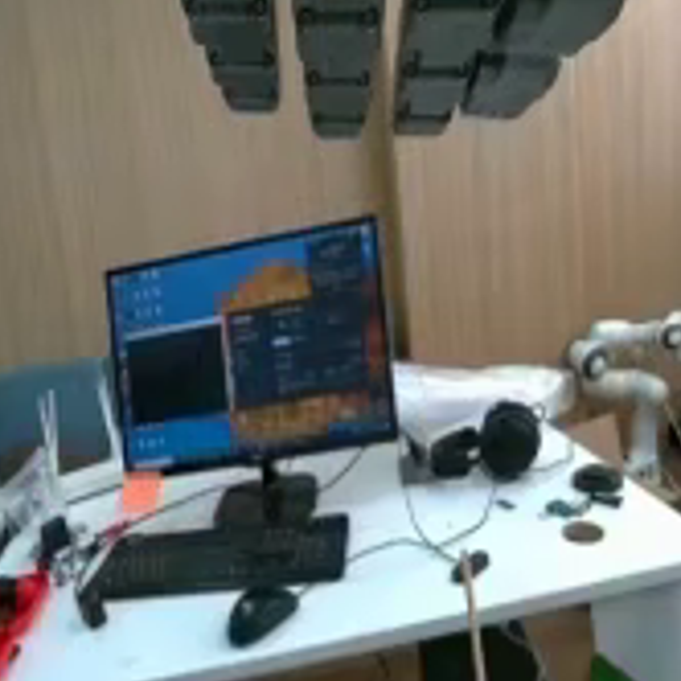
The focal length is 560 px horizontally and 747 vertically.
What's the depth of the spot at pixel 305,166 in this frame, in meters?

Estimated at 2.739 meters.

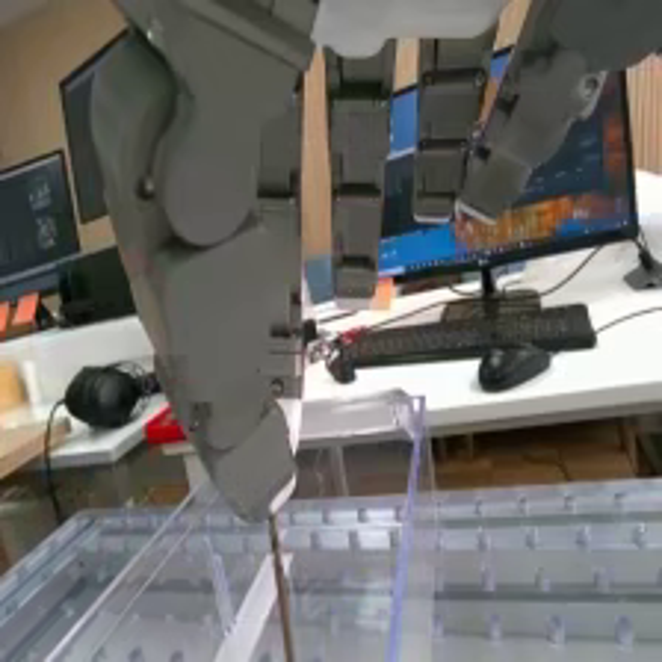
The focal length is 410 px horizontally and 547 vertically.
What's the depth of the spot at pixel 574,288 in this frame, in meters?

Estimated at 0.877 meters.

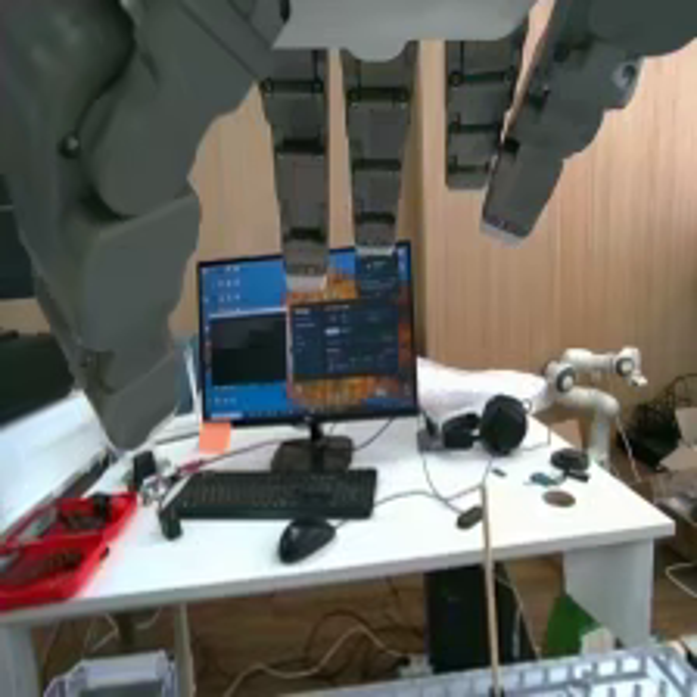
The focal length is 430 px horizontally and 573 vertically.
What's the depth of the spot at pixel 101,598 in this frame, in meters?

Estimated at 0.675 meters.

